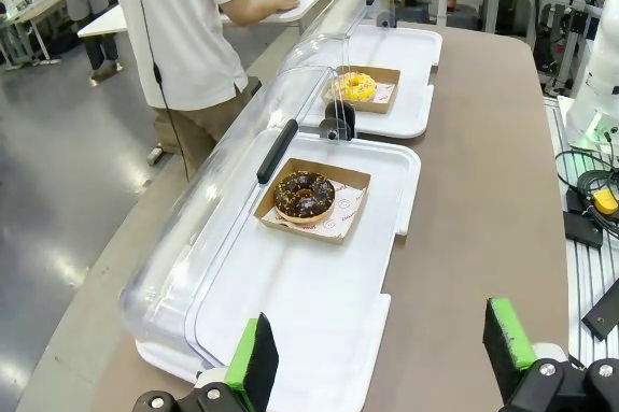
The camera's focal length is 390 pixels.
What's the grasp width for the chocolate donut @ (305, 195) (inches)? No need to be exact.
3 inches, roughly.
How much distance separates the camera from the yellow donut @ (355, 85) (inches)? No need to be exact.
31 inches, roughly.
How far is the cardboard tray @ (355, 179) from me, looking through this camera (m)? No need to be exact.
0.61 metres or so.
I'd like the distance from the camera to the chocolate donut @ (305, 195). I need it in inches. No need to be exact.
23 inches, roughly.
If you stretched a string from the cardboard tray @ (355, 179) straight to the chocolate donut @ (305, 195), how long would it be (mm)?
Roughly 87 millimetres in a straight line.
